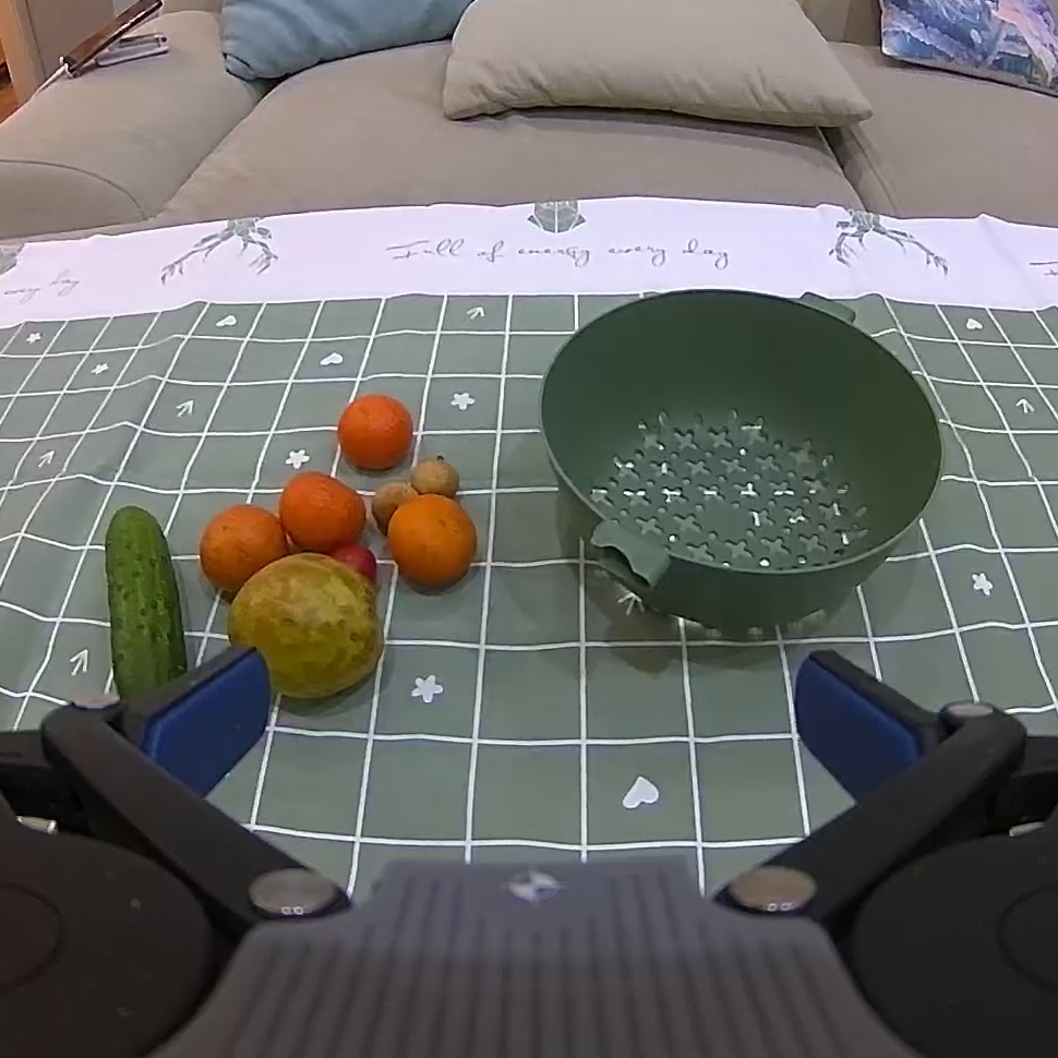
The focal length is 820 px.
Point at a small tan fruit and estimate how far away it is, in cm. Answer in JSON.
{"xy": [435, 477], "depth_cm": 42.4}
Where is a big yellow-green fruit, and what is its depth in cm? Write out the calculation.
Position in the image: (302, 610)
Edge pixels: (261, 569), (360, 681)
Apparent size = √((360 - 261)² + (681 - 569)²) = 149 px
Actual size ≈ 6.3 cm
Distance = focal length · actual size / apparent size = 820 · 6.3 / 149 = 34.7 cm
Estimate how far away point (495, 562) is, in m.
0.407
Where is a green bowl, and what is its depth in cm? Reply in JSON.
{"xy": [744, 452], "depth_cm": 45.9}
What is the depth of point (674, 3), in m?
0.815
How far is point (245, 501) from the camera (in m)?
0.442
